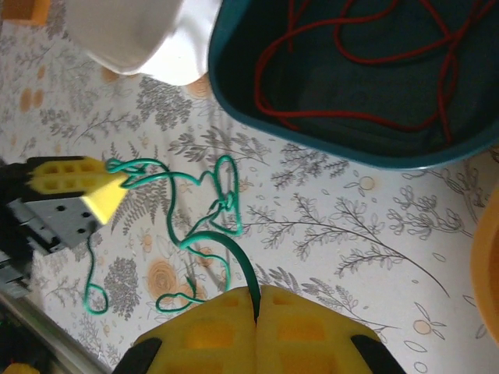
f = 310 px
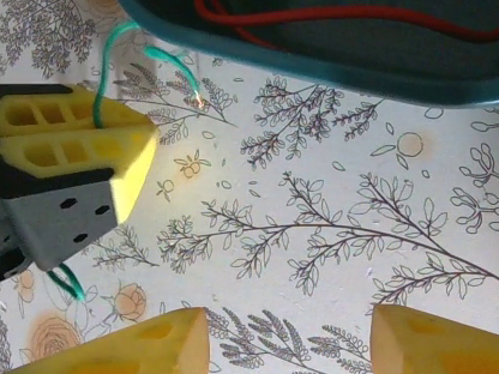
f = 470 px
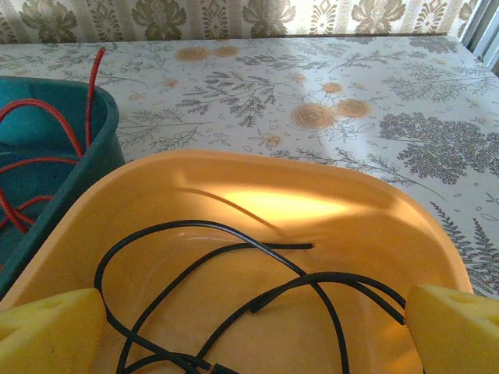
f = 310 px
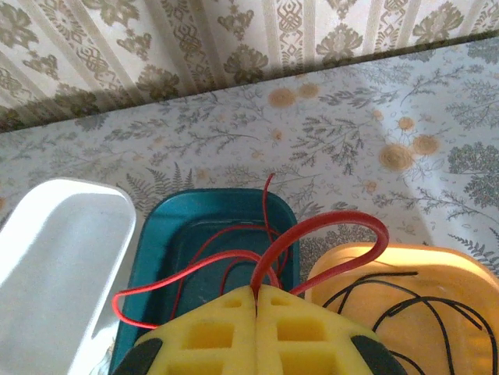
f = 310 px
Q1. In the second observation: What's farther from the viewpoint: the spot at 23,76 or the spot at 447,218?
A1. the spot at 23,76

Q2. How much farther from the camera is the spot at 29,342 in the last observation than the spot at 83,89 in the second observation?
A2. 0.153 meters

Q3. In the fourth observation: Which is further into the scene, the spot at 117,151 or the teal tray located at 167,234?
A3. the spot at 117,151

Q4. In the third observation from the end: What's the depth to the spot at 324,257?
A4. roughly 0.178 meters

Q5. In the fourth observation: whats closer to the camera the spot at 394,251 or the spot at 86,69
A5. the spot at 394,251

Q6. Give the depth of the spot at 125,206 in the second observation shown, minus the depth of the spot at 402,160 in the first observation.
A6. 0.062 meters

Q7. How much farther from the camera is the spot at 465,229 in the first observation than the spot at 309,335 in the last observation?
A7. 0.094 meters

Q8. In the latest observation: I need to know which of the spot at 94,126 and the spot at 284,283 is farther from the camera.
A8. the spot at 94,126

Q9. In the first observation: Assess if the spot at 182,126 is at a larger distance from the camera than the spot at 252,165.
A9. yes

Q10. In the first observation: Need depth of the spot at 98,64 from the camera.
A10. roughly 0.366 meters

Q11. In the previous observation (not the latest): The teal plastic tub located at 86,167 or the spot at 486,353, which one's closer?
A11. the spot at 486,353

